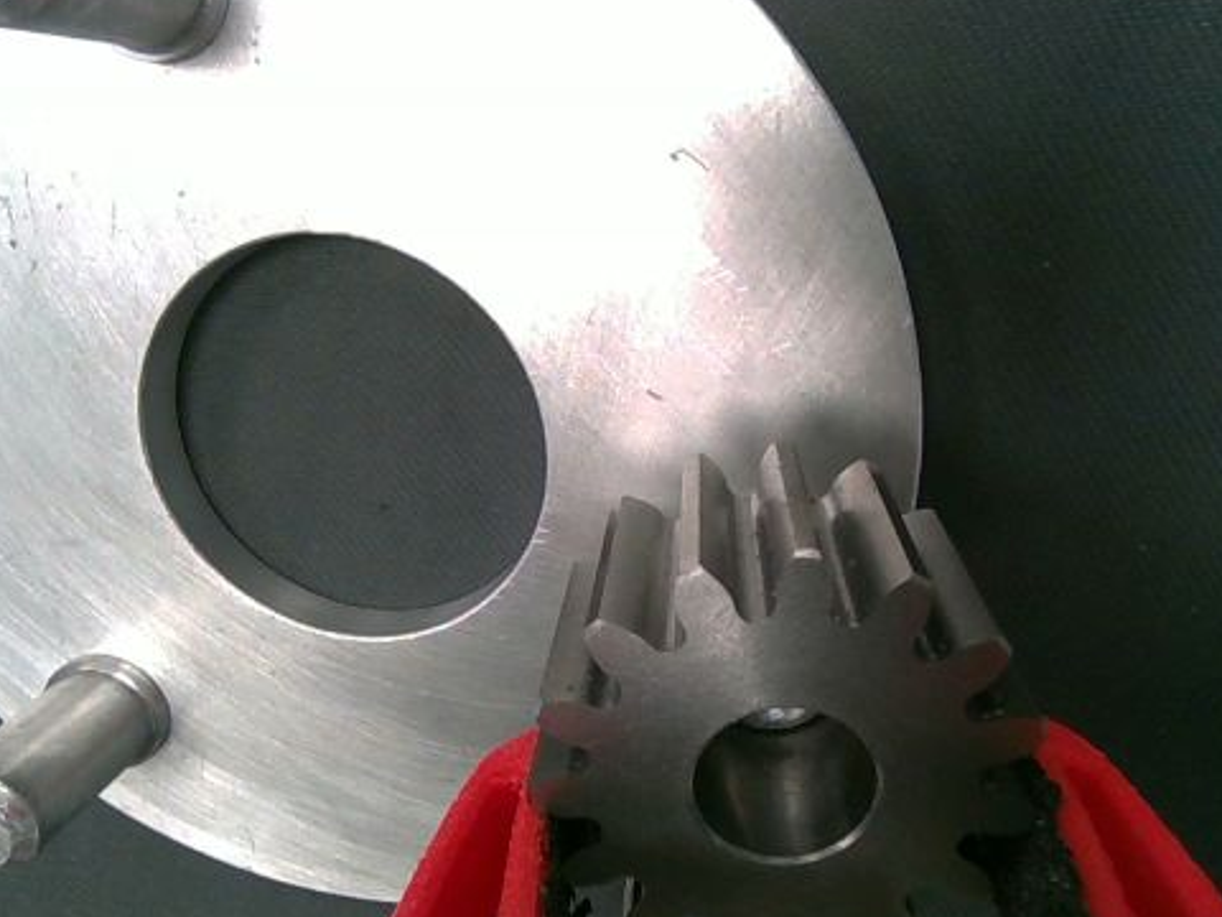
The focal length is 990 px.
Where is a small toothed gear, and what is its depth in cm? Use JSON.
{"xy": [780, 762], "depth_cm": 8.7}
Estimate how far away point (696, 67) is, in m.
0.100
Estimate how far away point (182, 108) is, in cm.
10.3
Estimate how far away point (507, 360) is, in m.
0.116
